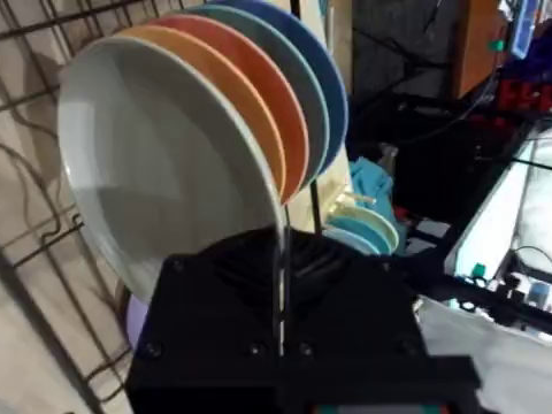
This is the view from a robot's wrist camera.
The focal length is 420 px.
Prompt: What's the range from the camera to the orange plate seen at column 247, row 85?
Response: 0.9 feet

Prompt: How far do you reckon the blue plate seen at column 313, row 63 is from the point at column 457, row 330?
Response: 4.5 feet

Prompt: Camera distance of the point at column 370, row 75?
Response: 8.6 feet

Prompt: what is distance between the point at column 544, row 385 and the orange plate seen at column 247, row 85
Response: 4.7 feet

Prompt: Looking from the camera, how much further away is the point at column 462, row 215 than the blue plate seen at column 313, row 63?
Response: 4.5 feet

